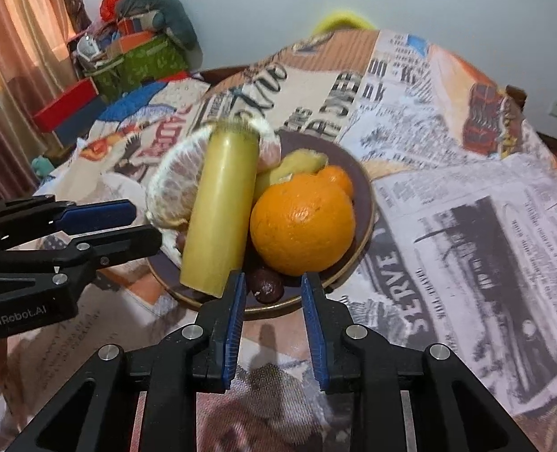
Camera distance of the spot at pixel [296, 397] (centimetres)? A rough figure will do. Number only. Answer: 13
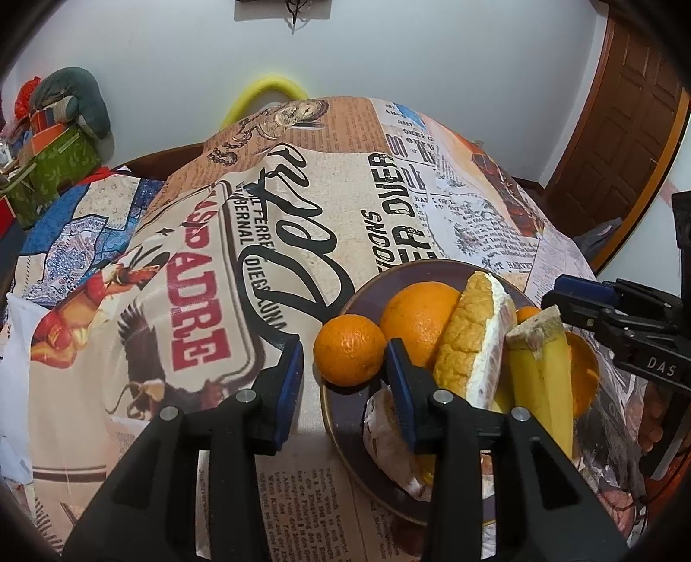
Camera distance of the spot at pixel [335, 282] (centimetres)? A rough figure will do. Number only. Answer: 21
